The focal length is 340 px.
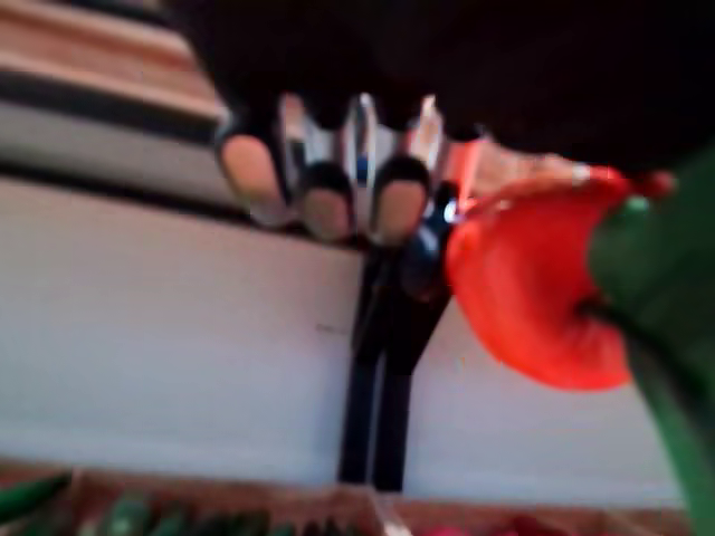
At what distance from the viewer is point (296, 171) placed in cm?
12.3

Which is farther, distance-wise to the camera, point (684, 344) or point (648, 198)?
point (648, 198)

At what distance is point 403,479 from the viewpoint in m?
0.470

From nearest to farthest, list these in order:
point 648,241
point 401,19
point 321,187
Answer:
1. point 401,19
2. point 648,241
3. point 321,187

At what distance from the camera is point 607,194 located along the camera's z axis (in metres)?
0.117

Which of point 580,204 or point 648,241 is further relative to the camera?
point 580,204

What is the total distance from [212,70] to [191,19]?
10 mm

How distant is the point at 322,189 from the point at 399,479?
0.466 metres

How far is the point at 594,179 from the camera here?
0.416 feet

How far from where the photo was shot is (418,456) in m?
0.488

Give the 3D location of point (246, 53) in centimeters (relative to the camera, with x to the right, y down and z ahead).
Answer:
(-2.5, -4.7, 7.1)

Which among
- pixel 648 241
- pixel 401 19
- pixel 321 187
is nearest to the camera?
pixel 401 19

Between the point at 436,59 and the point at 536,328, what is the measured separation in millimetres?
108

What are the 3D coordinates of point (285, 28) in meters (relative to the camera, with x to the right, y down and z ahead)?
(-0.016, -0.048, 0.066)

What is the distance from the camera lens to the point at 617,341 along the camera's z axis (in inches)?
4.59

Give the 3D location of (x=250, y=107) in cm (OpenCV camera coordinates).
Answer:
(-3.0, -4.4, 8.8)

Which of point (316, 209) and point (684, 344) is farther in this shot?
point (316, 209)

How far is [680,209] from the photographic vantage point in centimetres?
7.5

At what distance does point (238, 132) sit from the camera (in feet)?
0.312

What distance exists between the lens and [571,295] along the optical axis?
0.408ft

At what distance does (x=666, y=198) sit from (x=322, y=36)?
0.085 m

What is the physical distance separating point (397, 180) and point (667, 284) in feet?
0.241
